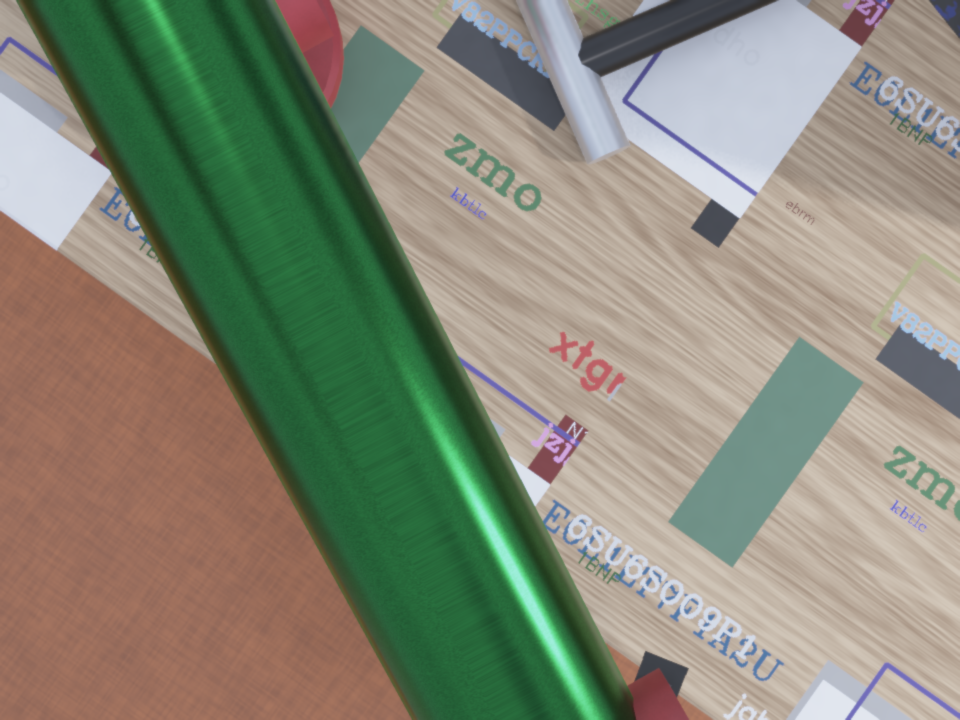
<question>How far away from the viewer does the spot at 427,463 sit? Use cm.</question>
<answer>73.7</answer>
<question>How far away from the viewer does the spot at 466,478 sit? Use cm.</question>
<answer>74.5</answer>
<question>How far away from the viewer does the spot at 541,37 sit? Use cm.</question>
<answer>121.1</answer>
